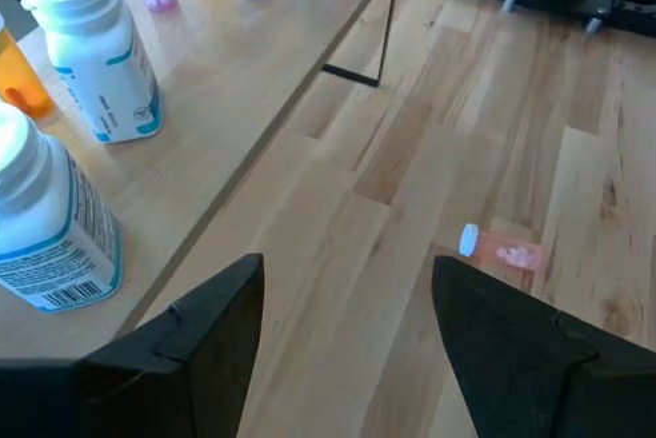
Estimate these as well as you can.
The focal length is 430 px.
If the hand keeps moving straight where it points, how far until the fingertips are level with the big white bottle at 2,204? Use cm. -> 3.4
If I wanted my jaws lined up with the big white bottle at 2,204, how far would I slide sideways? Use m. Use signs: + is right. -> -0.114
